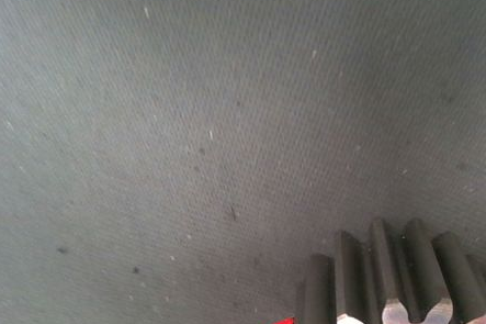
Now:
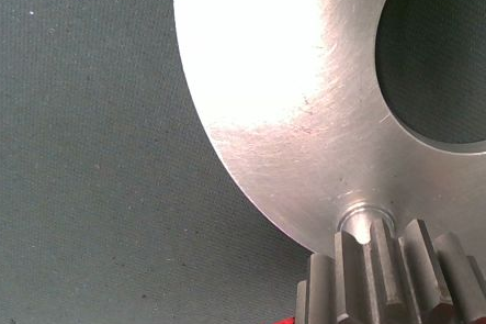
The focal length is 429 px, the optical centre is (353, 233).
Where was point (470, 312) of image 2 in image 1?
on the gripper
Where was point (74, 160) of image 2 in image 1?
out of view
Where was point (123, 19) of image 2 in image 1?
out of view
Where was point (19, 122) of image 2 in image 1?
out of view
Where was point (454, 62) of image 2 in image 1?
out of view
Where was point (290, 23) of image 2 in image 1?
out of view
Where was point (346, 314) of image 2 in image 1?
moved
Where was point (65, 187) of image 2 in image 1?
out of view
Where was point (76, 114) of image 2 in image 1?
out of view
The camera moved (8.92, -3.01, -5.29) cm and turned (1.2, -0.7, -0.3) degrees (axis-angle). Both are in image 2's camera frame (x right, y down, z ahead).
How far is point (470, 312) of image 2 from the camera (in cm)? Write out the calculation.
Match in image 1: it moves with the camera, so can't triangulate
Depth: about 7.3 cm
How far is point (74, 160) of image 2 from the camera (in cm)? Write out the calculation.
Match in image 1: out of view, so can't triangulate
Depth: about 11.2 cm
